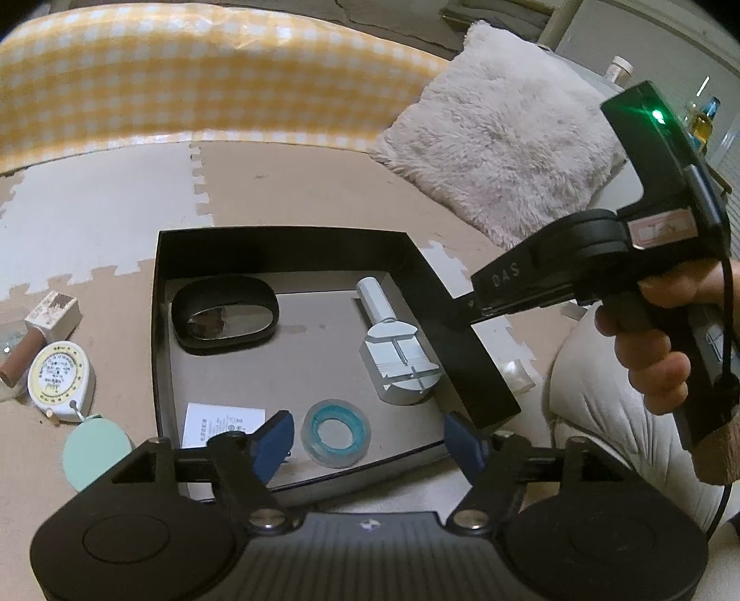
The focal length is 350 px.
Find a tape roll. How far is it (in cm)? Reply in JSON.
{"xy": [327, 409], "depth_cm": 21.7}
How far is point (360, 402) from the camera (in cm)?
24.3
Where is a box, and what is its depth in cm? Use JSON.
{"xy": [312, 362], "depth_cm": 25.1}
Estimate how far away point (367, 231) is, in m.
0.266
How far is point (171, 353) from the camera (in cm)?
21.1
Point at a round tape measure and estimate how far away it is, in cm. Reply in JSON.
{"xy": [73, 378], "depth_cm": 15.6}
